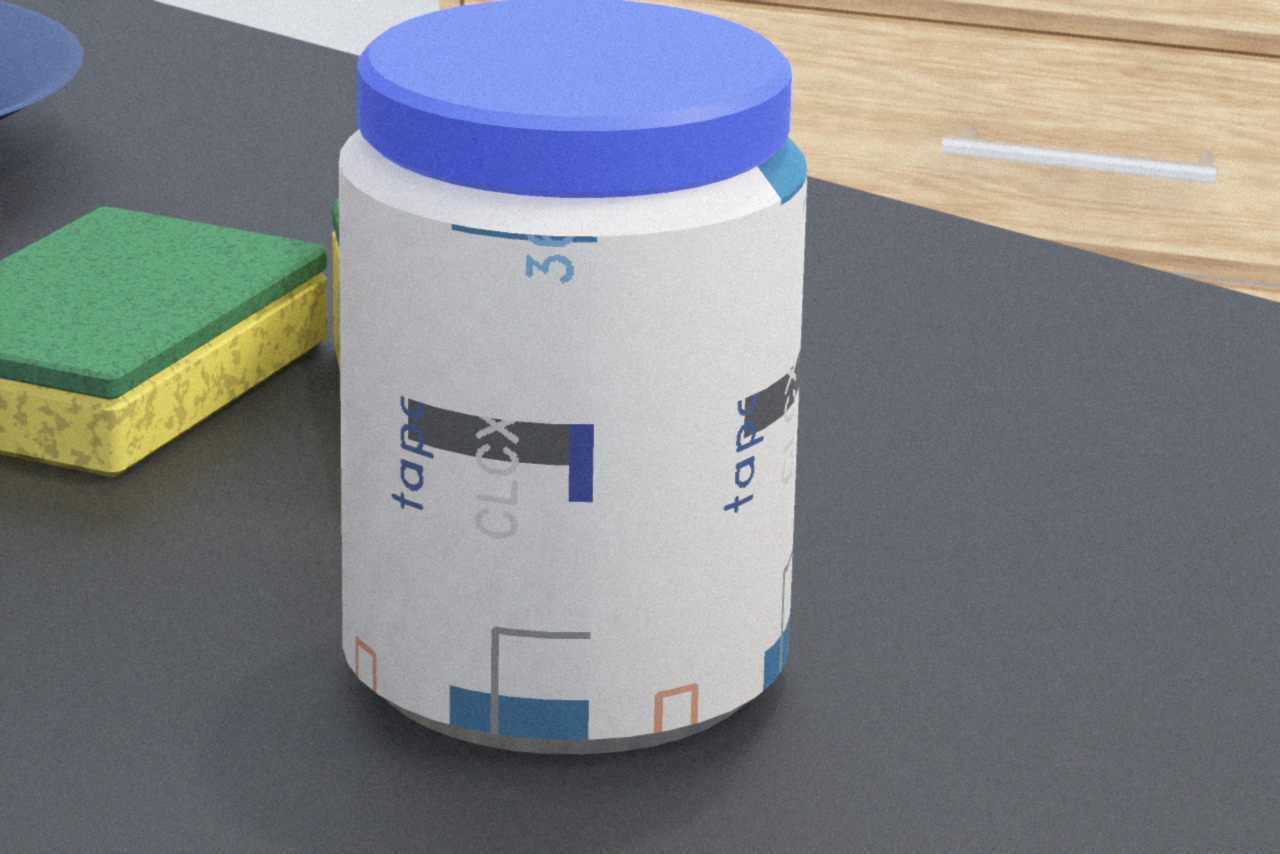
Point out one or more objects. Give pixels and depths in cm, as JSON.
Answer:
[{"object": "sponge", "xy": [144, 332], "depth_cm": 86.4}]

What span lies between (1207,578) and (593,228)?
0.187 m

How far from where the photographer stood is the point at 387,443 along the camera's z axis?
720mm

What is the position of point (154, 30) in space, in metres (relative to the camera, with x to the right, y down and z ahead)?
(-0.142, -0.116, 1.164)

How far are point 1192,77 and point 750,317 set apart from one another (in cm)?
163.9

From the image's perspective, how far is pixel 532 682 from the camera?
0.721 meters

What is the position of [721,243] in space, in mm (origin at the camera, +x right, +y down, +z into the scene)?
(14, -32, 699)

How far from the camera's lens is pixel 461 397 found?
705 millimetres

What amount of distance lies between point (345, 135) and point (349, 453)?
13.82 inches

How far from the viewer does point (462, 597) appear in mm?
719

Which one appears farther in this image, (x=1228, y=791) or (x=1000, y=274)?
(x=1000, y=274)

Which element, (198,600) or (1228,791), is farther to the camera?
(198,600)

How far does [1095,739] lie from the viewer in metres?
0.743

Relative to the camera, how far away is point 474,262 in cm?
69.4

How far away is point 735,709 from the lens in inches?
29.20

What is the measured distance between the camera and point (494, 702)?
0.724 m

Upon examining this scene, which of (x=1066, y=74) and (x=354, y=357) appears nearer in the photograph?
(x=354, y=357)

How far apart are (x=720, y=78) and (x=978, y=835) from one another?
0.143 m
